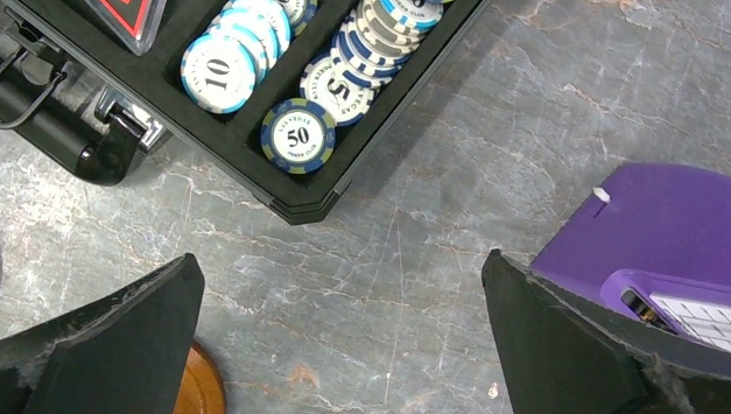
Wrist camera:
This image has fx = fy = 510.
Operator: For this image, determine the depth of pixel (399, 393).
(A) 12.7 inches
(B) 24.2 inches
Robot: A
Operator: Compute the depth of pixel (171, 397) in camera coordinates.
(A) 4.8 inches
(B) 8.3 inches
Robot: A
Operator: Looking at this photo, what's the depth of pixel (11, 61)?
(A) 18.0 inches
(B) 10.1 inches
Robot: B
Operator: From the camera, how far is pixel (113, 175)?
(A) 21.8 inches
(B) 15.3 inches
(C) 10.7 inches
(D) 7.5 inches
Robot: C
